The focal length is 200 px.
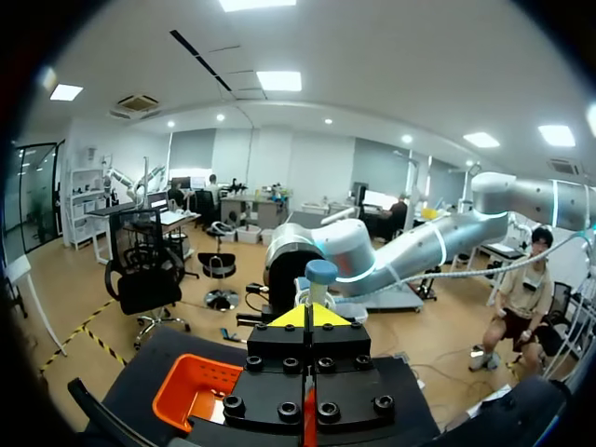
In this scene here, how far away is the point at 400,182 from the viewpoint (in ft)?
16.257

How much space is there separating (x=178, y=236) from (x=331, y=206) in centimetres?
275.6

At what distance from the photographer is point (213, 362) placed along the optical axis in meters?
0.270

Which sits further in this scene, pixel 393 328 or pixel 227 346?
pixel 393 328

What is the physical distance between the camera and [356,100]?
2.613 metres

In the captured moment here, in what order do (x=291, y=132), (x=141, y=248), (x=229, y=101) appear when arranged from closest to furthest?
(x=141, y=248) → (x=229, y=101) → (x=291, y=132)

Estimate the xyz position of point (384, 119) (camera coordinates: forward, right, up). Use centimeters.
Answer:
(300.0, 140.7, 208.2)

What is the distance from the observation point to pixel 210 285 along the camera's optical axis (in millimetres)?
1979

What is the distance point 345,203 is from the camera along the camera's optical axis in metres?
5.021

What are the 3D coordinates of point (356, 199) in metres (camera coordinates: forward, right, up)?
(4.887, 1.243, 0.848)

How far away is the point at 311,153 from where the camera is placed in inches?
183.10

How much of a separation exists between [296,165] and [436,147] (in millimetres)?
3544

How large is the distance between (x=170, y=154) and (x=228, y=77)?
381.1 cm

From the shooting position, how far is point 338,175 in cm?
483.2

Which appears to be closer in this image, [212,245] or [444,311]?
[444,311]

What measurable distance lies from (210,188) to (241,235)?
1.392 meters

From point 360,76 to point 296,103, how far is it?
4.540 ft

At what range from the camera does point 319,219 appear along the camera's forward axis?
228.0 cm

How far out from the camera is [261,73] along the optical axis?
187.4cm

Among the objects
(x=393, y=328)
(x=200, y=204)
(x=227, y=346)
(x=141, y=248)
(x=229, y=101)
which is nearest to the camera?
(x=227, y=346)

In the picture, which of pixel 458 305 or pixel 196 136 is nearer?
pixel 458 305

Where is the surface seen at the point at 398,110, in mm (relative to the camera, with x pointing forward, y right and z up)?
(2623, 1538, 2083)

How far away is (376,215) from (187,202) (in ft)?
14.673
